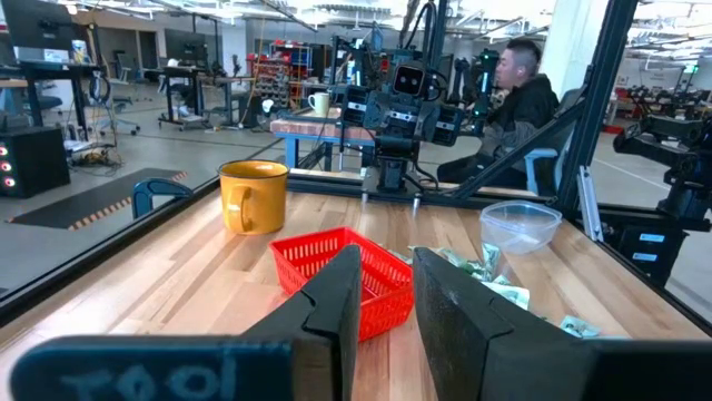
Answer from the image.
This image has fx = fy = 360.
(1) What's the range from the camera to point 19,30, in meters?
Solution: around 2.65 m
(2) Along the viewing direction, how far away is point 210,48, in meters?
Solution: around 4.29 m
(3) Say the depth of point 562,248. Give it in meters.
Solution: around 0.59 m
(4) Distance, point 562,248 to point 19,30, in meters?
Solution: around 3.77 m
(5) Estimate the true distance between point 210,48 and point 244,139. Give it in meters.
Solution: around 1.13 m
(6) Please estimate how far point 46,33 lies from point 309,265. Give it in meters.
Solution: around 3.68 m
